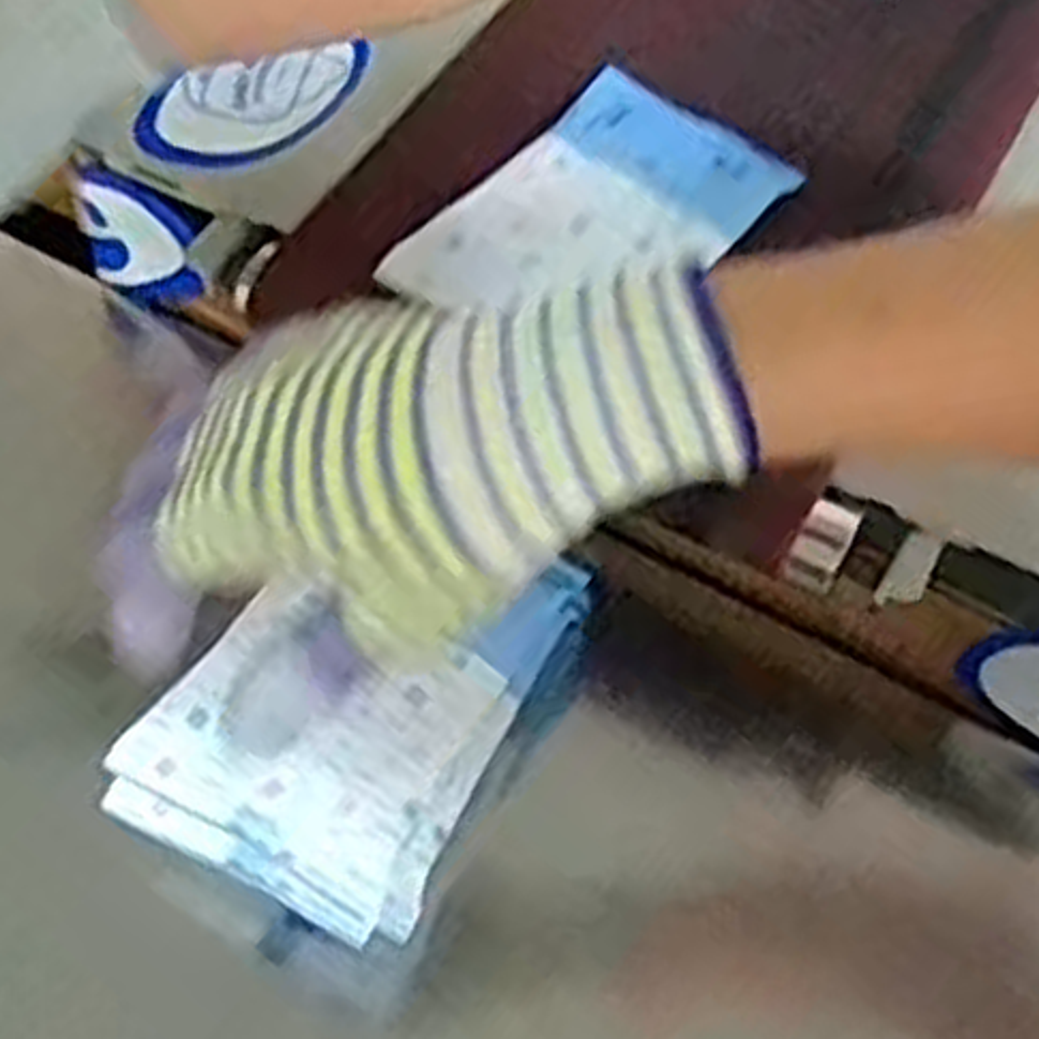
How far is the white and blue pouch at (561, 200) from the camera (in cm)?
54.4
